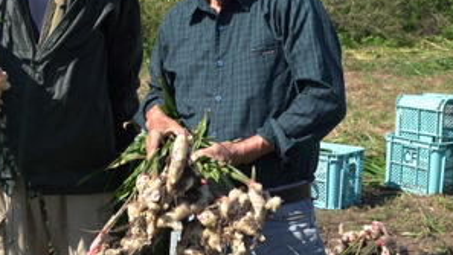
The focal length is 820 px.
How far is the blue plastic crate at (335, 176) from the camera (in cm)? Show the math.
Edges: (337, 143), (337, 209)
Real size ≈ 37.9 cm
Size in the image = 209 − 143 = 66 px
Distance = focal length × real size ÷ size in the image = 820 × 37.9 ÷ 66 = 470.9 cm
